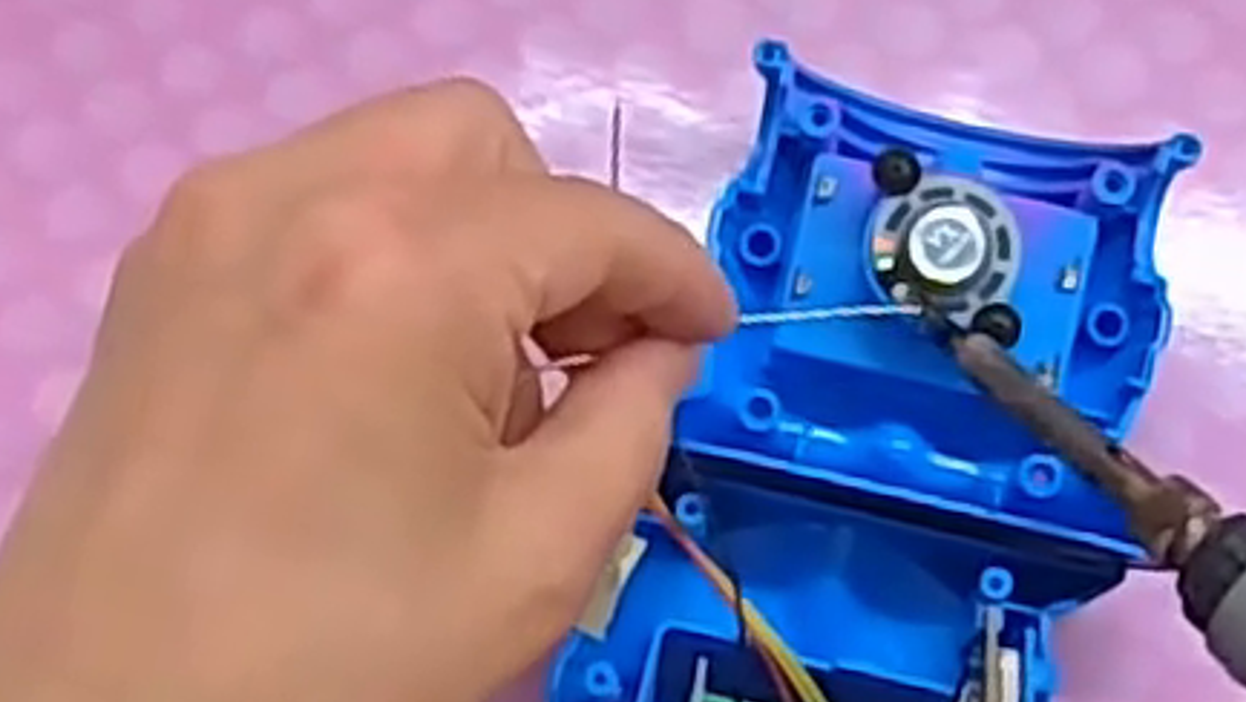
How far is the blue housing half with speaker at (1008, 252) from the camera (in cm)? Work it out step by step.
Endpoints: (707, 231), (1169, 337)
Real size: about 8.6 cm
Size in the image = sqrt((1169 - 707)^2 + (337 - 231)^2) = 474 px
Focal length: about 1800 px
Distance from the camera = focal length * real size / size in the image = 1800 * 8.6 / 474 = 32.7 cm
